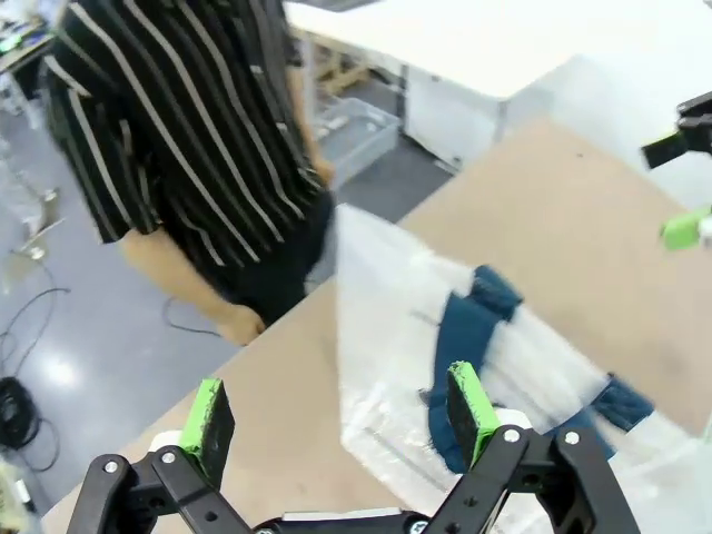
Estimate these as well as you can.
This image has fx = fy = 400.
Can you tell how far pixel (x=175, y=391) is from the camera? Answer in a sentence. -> In camera coordinates, pixel (x=175, y=391) has a depth of 1443 mm.
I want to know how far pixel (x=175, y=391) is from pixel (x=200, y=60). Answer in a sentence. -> The distance separating pixel (x=175, y=391) and pixel (x=200, y=60) is roughly 1350 mm.
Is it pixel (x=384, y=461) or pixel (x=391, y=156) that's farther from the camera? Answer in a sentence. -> Looking at pixel (x=384, y=461) and pixel (x=391, y=156), the one further back is pixel (x=391, y=156).
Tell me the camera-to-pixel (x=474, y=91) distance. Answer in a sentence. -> From where the picture was taken, pixel (x=474, y=91) is about 896 mm away.
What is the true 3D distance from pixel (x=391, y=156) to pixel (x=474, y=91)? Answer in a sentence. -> The direct distance between pixel (x=391, y=156) and pixel (x=474, y=91) works out to 1227 mm.
